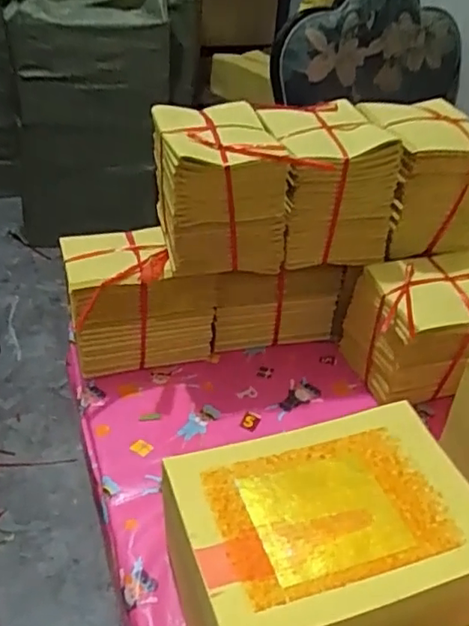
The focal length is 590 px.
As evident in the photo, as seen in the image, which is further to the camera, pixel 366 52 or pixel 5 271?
pixel 5 271

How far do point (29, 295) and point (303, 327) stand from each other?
1571 millimetres

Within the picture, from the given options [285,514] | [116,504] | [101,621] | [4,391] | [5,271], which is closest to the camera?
[285,514]

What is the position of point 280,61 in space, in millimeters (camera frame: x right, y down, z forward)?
(91, -496, 1231)

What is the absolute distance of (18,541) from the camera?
132.4 cm

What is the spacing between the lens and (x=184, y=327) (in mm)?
702

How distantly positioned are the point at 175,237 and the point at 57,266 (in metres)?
1.75

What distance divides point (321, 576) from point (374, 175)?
0.41 m

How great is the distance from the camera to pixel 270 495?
0.44 meters

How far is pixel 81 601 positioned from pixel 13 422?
1.919ft

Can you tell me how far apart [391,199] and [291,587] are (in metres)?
0.43

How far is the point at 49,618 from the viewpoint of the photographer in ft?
3.89

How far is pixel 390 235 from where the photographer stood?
0.69 m

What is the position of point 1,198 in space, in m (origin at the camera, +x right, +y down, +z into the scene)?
(-1.016, -0.495, 2.626)

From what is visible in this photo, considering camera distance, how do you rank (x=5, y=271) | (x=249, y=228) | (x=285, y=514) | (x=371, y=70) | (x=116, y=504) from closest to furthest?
1. (x=285, y=514)
2. (x=116, y=504)
3. (x=249, y=228)
4. (x=371, y=70)
5. (x=5, y=271)

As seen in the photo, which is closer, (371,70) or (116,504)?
(116,504)

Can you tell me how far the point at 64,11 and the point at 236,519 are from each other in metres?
2.09

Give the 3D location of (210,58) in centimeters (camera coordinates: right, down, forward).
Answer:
(-10.4, -109.9, 268.9)

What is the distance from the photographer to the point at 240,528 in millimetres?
416

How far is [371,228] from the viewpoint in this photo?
671 mm

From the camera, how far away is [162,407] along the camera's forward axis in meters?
0.67

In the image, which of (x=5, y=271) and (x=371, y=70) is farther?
(x=5, y=271)

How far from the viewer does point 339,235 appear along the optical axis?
66.3cm
